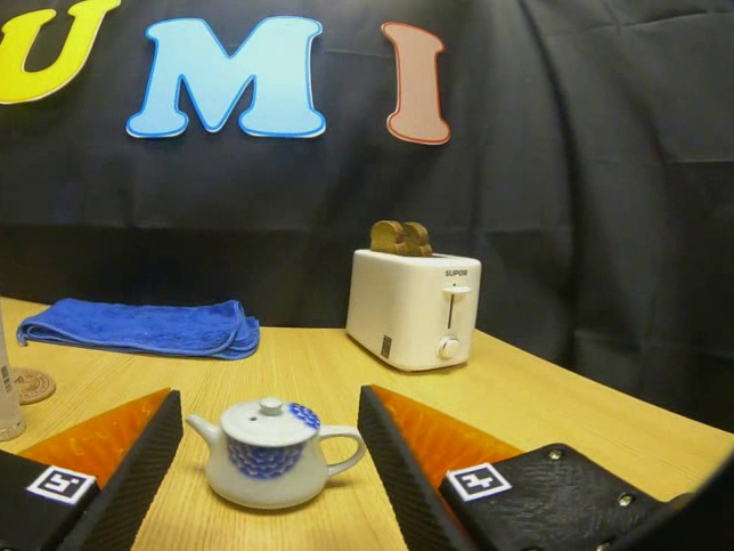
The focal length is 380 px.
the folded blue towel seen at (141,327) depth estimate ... 17 in
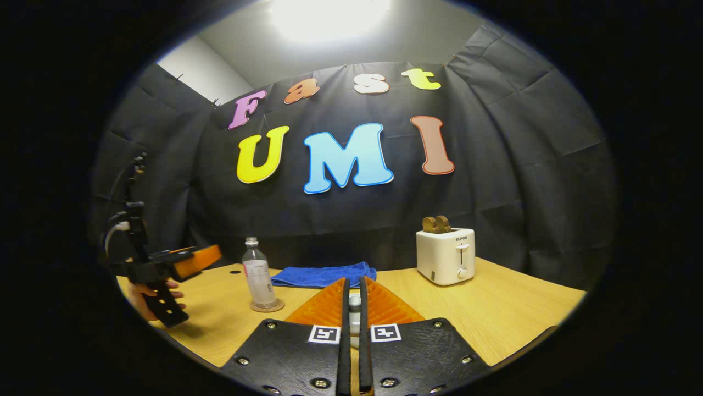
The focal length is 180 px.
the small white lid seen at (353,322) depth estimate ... 3 in
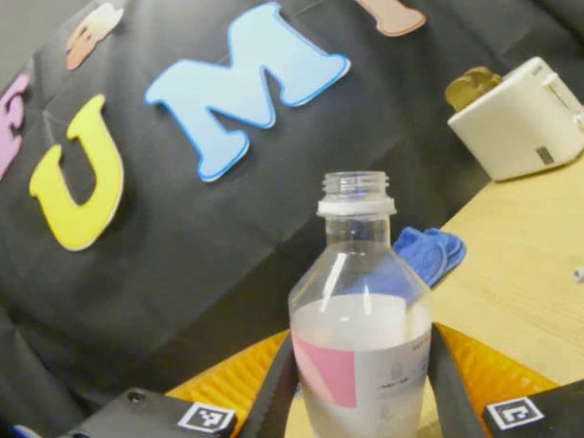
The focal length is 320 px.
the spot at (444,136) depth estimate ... 22 in
